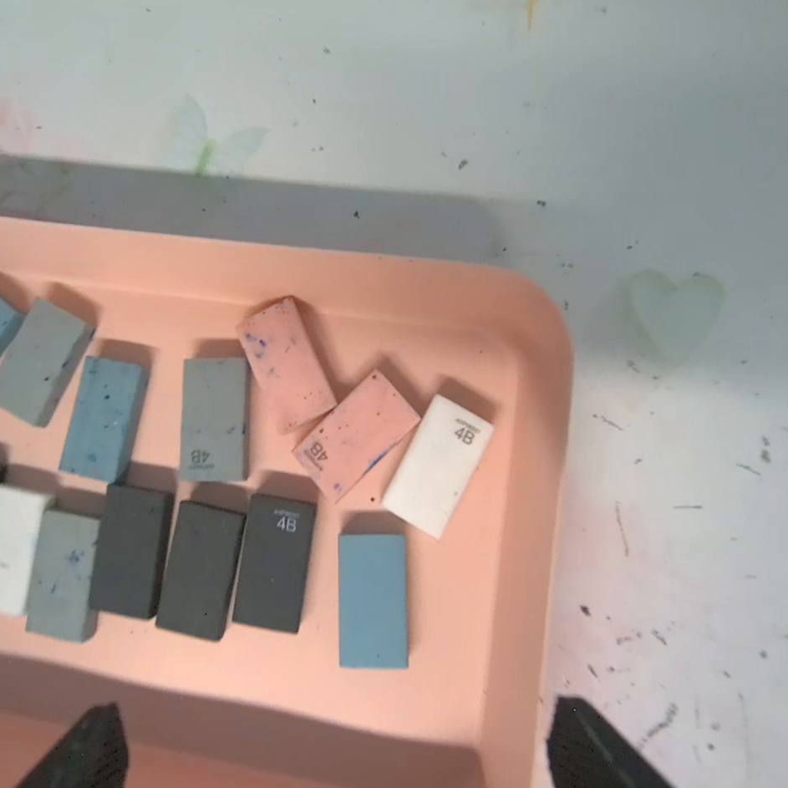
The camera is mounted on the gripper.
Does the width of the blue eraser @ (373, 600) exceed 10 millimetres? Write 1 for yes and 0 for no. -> 1
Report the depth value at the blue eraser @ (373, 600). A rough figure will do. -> around 21 centimetres
